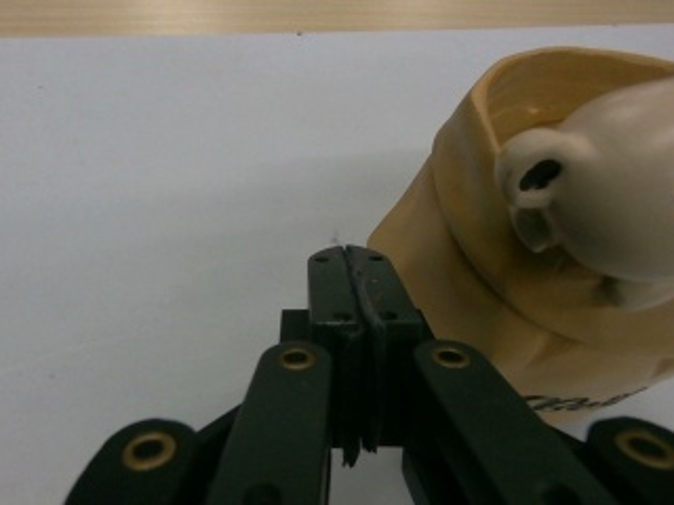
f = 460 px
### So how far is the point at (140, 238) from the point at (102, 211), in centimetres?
About 1.9 cm, straight-line.

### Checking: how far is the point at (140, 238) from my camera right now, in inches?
It's about 6.0 in away.

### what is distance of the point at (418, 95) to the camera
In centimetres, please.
It's 22.8 cm away.

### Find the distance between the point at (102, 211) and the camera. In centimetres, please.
It's about 15.6 cm away.

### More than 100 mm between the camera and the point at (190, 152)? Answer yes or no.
Yes.

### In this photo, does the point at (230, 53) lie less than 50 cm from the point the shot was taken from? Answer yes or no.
Yes.

